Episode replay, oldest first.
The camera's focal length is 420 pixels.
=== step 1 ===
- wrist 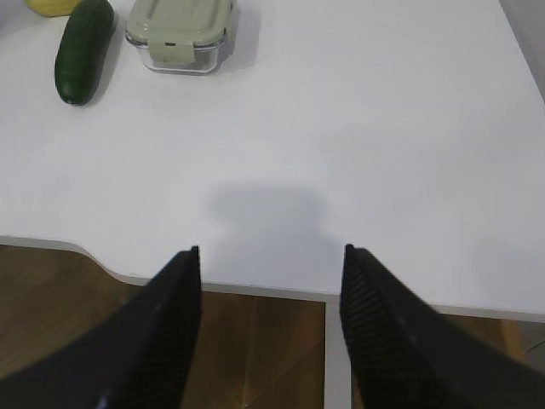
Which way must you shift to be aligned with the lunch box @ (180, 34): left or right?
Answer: left
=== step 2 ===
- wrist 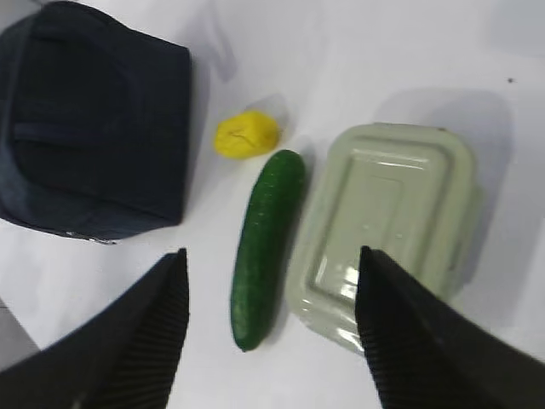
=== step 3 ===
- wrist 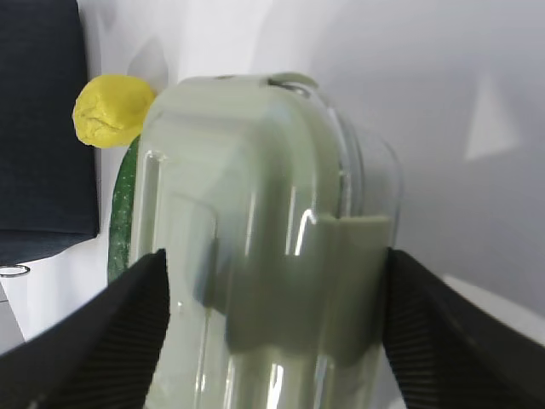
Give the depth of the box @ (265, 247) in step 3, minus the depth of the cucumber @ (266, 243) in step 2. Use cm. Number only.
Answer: -24.8
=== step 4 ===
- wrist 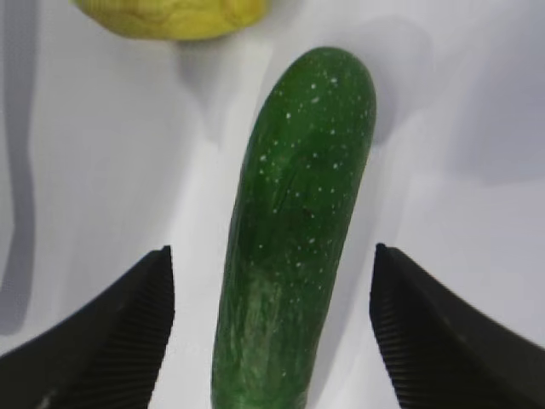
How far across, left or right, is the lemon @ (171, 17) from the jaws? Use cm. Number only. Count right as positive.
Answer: -3.0
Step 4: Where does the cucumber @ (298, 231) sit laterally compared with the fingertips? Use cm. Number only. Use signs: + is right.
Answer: 1.0
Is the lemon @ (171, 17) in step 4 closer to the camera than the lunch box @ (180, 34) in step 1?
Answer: yes
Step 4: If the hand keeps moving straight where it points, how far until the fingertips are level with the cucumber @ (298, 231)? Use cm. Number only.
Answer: 2.5
